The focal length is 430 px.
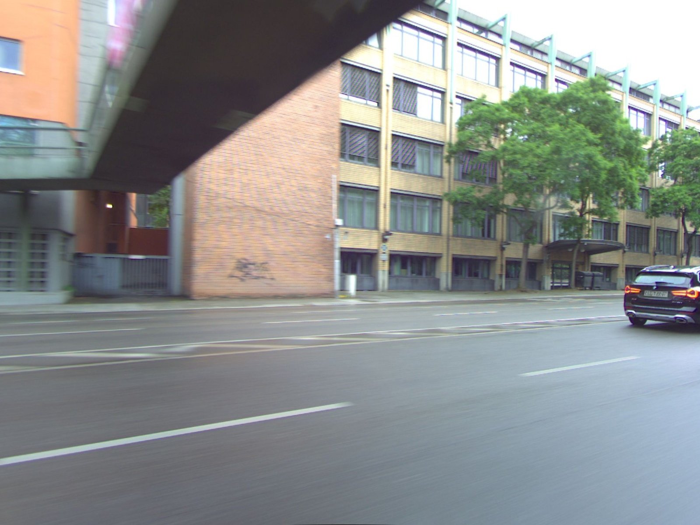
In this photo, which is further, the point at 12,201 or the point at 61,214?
the point at 61,214

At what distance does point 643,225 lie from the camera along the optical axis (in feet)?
156

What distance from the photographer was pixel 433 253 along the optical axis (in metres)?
33.9

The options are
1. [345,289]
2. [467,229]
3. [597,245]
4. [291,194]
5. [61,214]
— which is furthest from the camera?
[597,245]

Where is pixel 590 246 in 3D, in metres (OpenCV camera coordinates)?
(22.93, -1.44, 41.34)

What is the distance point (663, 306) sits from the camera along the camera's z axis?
405 inches

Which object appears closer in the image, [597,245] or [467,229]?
[467,229]

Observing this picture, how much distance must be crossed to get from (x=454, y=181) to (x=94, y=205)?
83.2 feet

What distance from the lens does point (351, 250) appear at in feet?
98.9

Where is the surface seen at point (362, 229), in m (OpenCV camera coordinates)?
(0.82, -2.16, 29.68)

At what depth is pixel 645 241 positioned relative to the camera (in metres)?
47.8

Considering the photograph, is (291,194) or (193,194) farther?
(291,194)

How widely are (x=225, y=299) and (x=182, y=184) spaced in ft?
23.4

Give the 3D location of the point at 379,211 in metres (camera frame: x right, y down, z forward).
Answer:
(2.03, -3.46, 30.15)

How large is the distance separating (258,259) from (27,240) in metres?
9.37

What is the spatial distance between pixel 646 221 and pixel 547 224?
1716cm

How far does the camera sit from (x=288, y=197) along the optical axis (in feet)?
72.2

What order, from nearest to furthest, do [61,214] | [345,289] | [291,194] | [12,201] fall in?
[12,201], [61,214], [291,194], [345,289]

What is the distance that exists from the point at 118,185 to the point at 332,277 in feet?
35.8

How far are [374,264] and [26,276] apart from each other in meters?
19.9

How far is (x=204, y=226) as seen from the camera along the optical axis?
1990cm

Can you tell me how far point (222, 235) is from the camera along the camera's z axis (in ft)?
66.6

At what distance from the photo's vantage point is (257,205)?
21.2m
